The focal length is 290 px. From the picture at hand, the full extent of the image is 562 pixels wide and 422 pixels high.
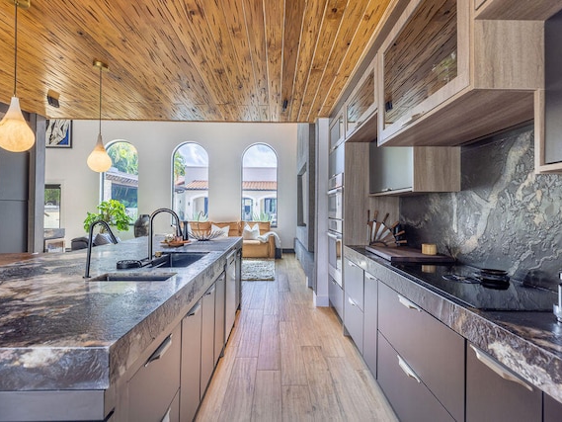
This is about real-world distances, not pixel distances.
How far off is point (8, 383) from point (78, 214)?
884 cm

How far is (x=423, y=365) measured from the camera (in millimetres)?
1243

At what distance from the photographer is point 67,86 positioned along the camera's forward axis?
9.66ft

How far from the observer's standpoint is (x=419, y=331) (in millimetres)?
1279

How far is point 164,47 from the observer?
2.23 meters

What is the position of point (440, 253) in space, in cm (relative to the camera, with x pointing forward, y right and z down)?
(206, 112, 30)

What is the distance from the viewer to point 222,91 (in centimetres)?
299

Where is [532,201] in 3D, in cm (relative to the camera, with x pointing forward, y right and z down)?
(129, 111, -4)

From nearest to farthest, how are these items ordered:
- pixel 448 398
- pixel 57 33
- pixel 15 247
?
pixel 448 398 < pixel 57 33 < pixel 15 247

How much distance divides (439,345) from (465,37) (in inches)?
45.5

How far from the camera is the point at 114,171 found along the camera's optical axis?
26.6ft

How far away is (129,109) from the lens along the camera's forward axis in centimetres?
357

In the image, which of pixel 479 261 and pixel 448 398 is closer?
pixel 448 398

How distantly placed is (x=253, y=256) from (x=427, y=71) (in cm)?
617

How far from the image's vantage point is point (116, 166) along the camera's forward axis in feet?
26.6

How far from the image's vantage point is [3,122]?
200 centimetres

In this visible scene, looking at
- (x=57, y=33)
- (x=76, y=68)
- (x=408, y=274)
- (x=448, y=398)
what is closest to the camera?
(x=448, y=398)

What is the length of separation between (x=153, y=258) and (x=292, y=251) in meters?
6.47

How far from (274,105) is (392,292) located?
8.32 ft

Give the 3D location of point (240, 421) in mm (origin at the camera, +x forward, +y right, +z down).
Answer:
(1642, -227, 1180)

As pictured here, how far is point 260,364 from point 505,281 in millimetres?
1731

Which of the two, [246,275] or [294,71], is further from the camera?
[246,275]

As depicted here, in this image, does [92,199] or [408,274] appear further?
[92,199]
